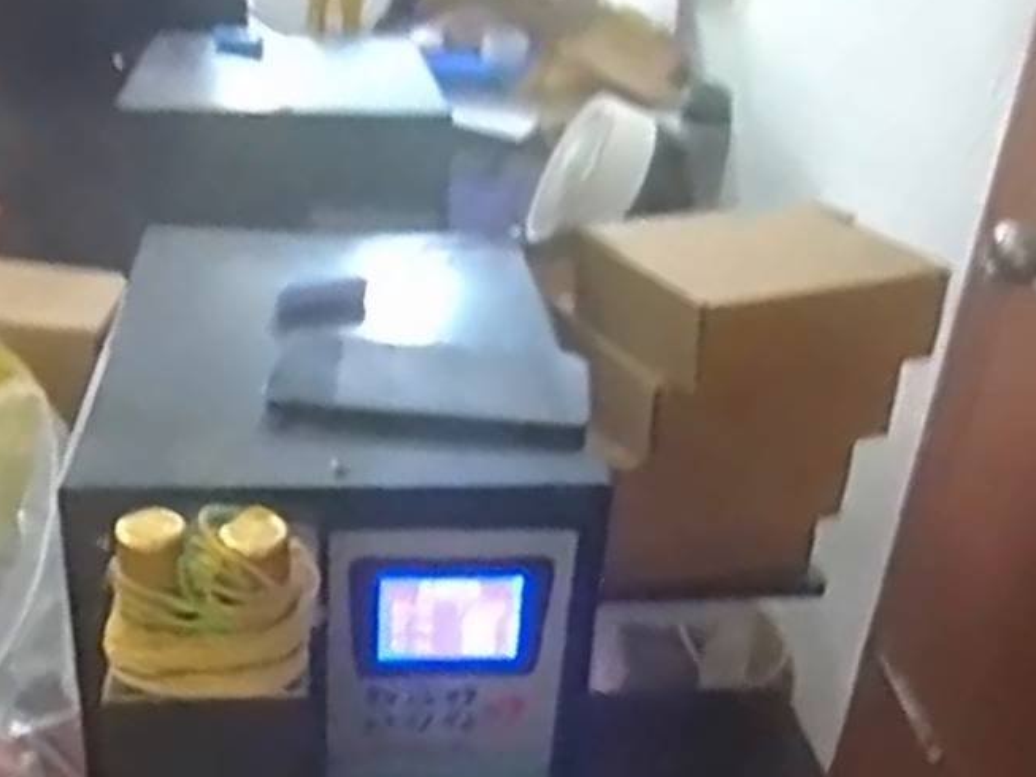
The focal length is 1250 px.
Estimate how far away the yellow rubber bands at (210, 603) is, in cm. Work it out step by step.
Opposite edges: (108, 609), (315, 607)
Physical span ≈ 6.9 cm
Span in the image = sqrt((315 - 108)^2 + (609 - 607)^2) = 207 px
Distance = focal length * physical span / span in the image = 1250 * 6.9 / 207 = 41.7 cm
